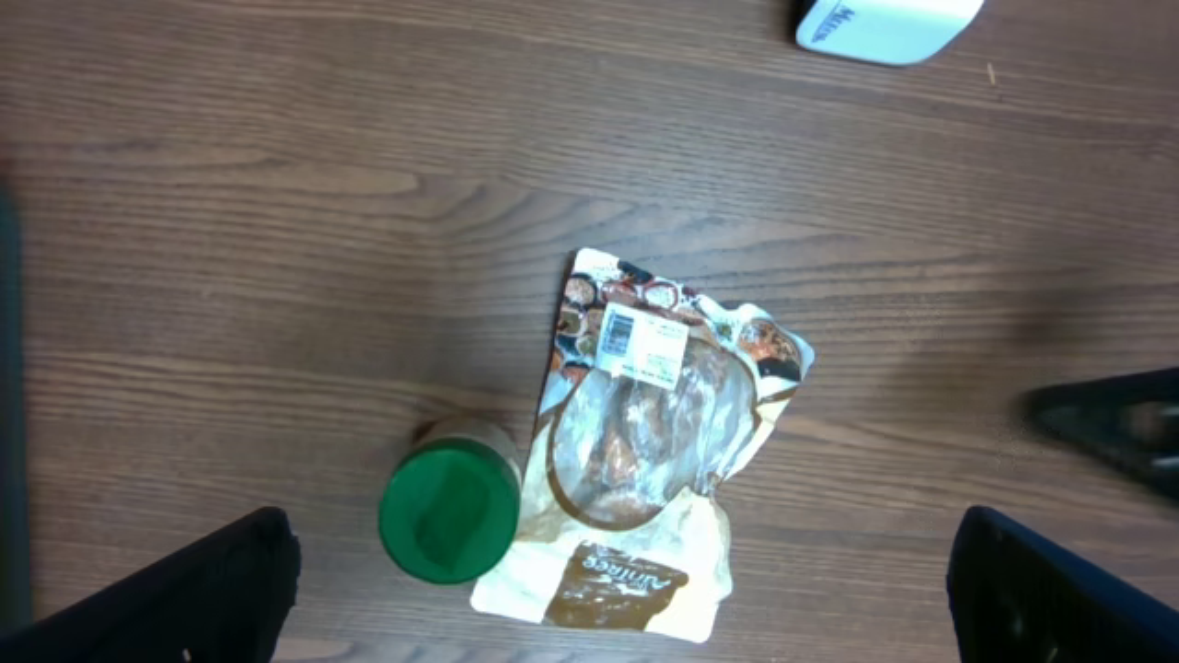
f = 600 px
Prompt: Does the label at (645, 339) measure less than 2 cm from side to side?
Response: nope

Prompt: Depth of the label at (645, 339) from the viewer?
Response: approximately 34.3 cm

